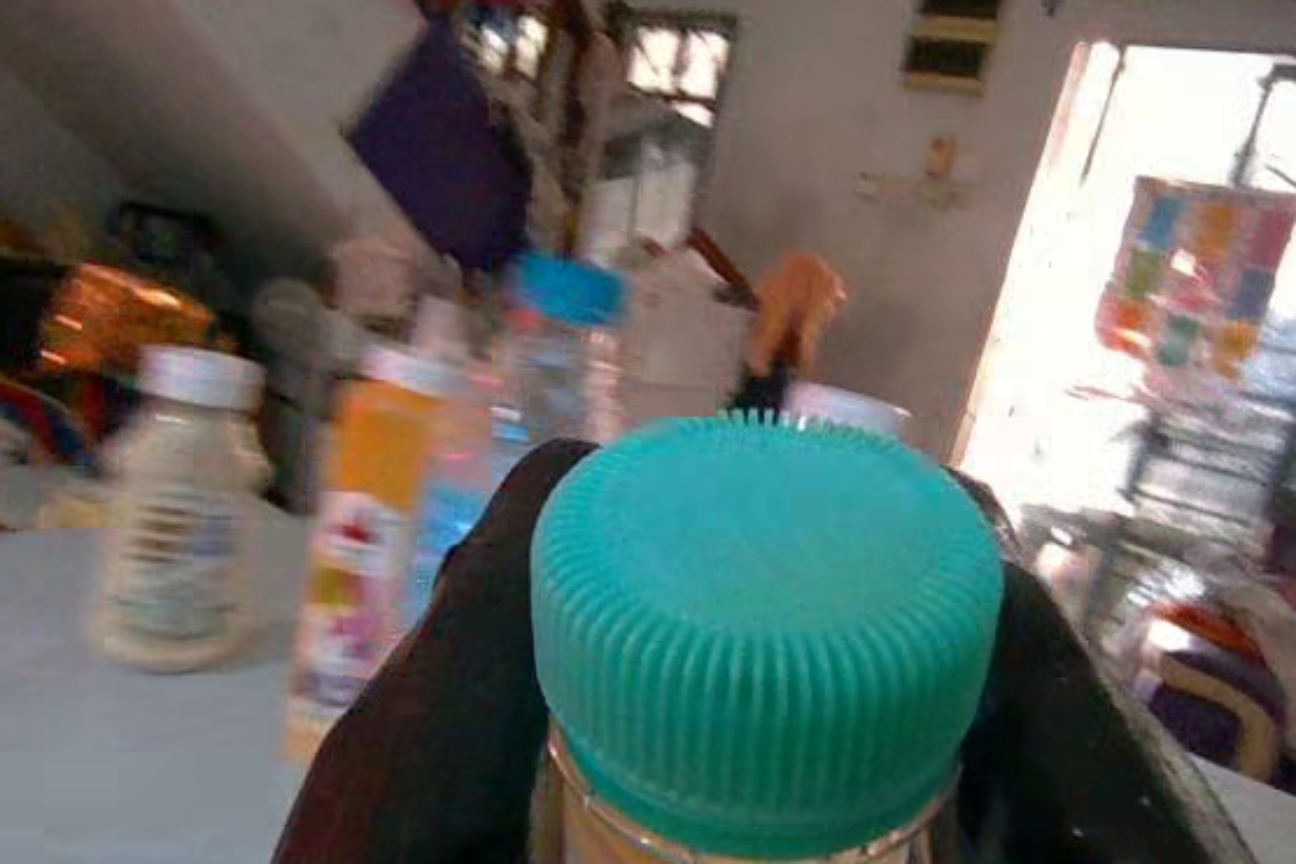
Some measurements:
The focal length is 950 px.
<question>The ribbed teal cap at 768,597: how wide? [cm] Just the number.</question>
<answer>2.9</answer>
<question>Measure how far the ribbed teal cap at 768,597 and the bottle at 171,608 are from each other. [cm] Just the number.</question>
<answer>40.6</answer>
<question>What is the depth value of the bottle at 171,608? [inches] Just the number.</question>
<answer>15.9</answer>
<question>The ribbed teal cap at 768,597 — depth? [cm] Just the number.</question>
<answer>5.9</answer>
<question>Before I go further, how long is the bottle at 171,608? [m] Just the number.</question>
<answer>0.139</answer>
